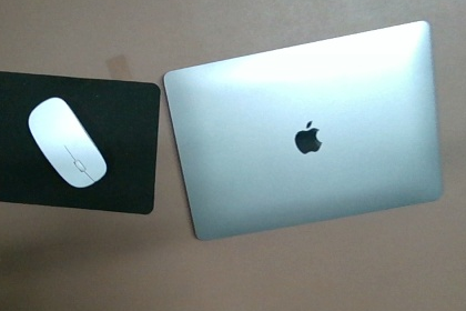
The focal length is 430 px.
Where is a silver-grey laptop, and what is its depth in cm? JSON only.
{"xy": [313, 132], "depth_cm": 50.5}
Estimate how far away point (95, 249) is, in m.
0.56
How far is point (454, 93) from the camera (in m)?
0.49
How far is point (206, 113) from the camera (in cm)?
50.4
